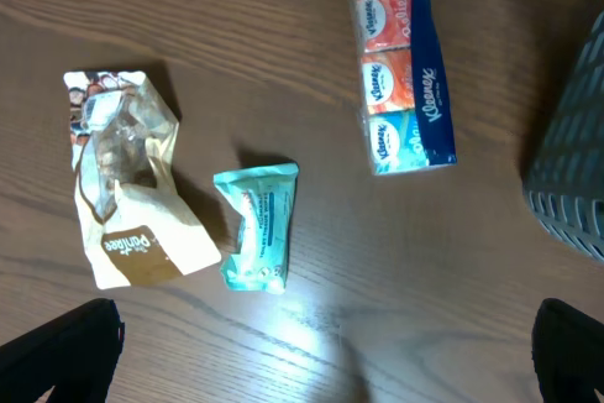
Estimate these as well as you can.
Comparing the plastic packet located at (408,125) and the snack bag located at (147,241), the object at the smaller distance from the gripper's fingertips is the plastic packet.
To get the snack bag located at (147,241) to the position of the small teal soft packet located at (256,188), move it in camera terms 10.5 centimetres to the right, 5.1 centimetres up and 1.1 centimetres back.
